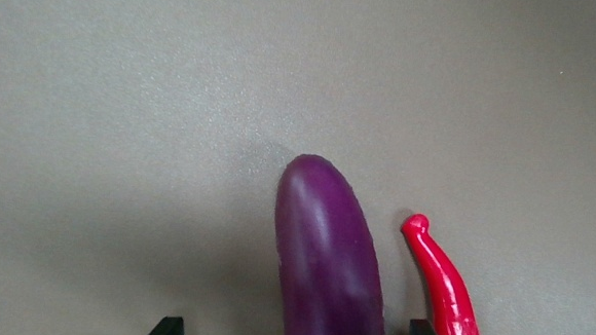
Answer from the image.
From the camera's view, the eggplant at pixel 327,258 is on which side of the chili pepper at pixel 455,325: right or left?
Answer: Left.
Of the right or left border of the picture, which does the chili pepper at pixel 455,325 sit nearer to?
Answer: Right.
